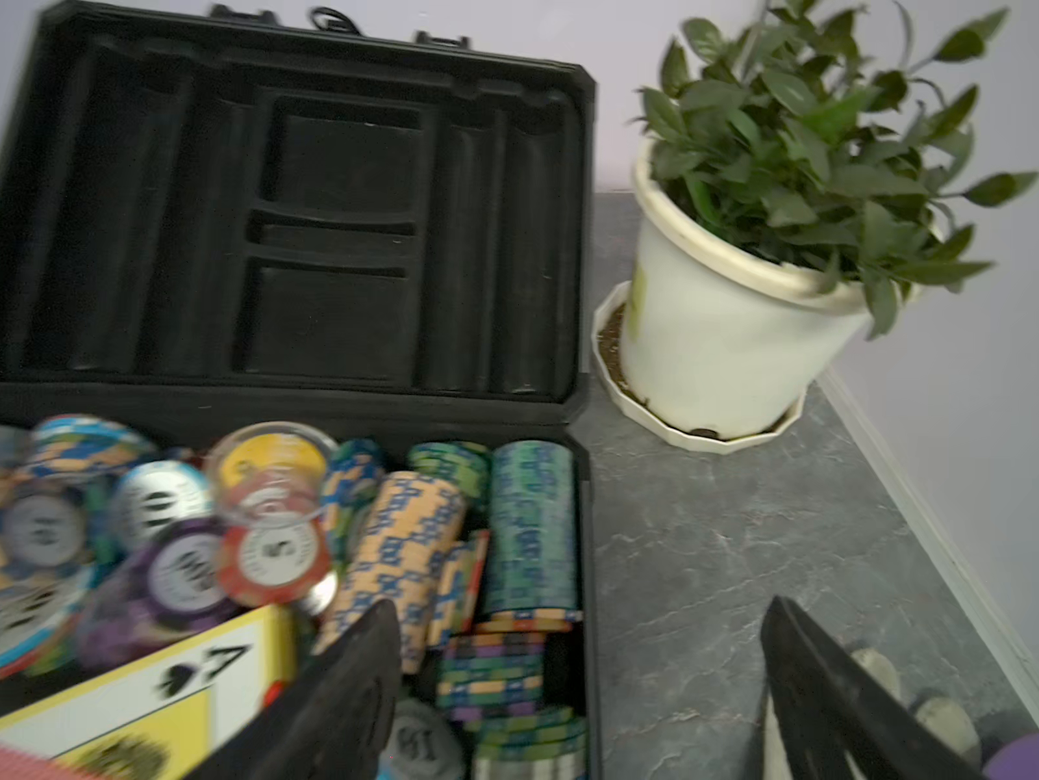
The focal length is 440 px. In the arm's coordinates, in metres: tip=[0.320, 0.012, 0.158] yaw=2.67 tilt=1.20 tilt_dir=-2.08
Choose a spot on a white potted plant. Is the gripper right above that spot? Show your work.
White potted plant: at (793, 185)
Where the gripper would land: (556, 701)
Offset right in the image: about 0.085 m
Offset up in the image: about 0.149 m
Image right, in the arm's axes = (cos(yaw), sin(yaw)) = (cos(2.67), sin(2.67)) = (-0.891, 0.454)
Image up, in the arm's axes = (-sin(yaw), cos(yaw)) = (-0.454, -0.891)
Move = offset right * image right + offset up * image up = 0.085 * (-0.891, 0.454) + 0.149 * (-0.454, -0.891) = (-0.143, -0.094) m
New position = tip + move = (0.320, 0.012) + (-0.143, -0.094) = (0.177, -0.082) m
Length of the move = sqrt((-0.143)^2 + (-0.094)^2) = 0.171 m
Lined up (within 0.02 m)? 0.171 >= 0.02, so no
